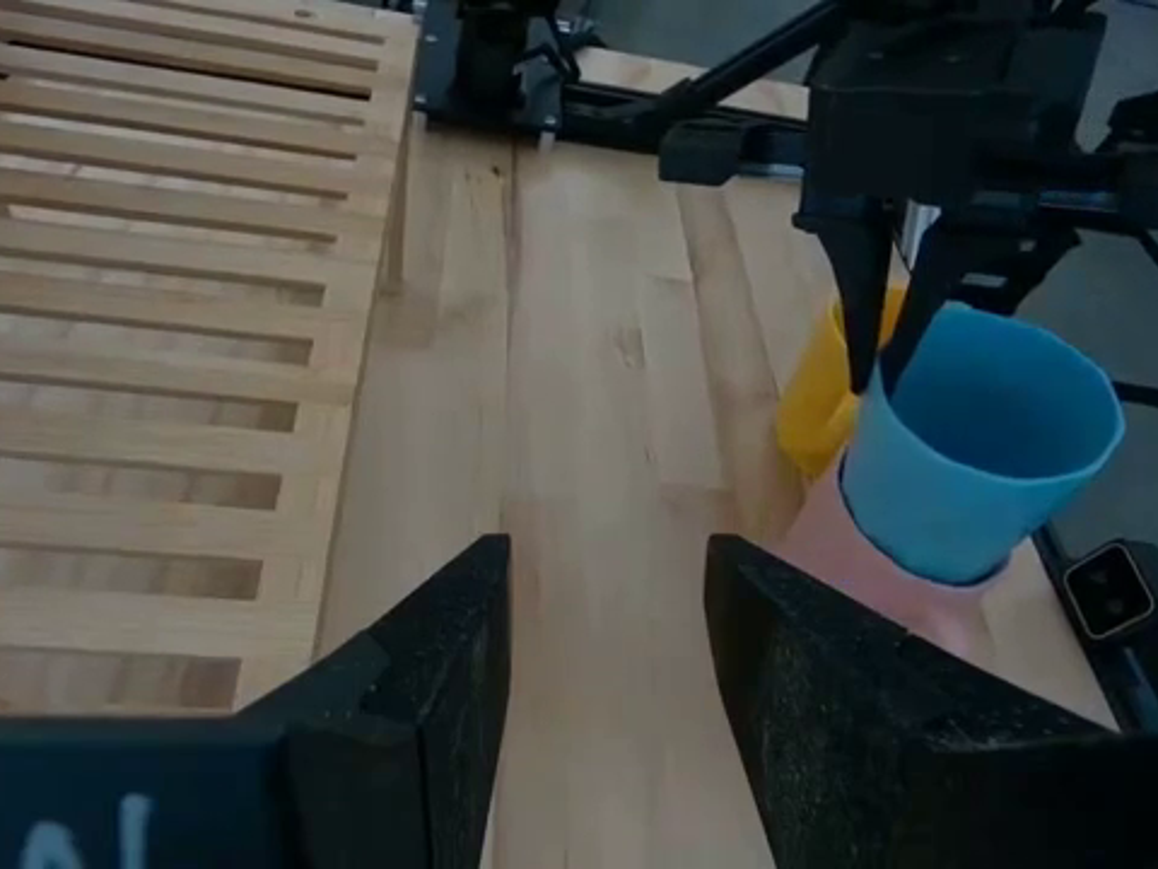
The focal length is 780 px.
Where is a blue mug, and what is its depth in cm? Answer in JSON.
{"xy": [973, 440], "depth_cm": 33.5}
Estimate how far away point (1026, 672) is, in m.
0.432
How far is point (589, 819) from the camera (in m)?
0.341
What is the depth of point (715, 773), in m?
0.364
